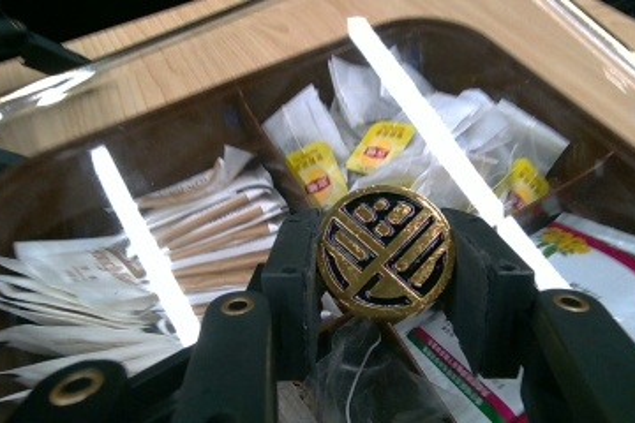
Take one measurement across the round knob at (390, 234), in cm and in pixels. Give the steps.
True span: about 3.2 cm
Opposite edges: (373, 317), (400, 189)
Span in the image = sqrt((400 - 373)^2 + (317 - 189)^2) = 131 px
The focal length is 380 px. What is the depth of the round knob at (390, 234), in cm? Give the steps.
Distance = focal length * true span / span in the image = 380 * 3.2 / 131 = 9.3 cm
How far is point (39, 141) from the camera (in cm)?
25.5
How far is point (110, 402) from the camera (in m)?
0.051
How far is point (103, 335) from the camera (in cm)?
13.1
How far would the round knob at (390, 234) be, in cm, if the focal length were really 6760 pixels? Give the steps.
Distance = focal length * true span / span in the image = 6760 * 3.2 / 131 = 165.1 cm
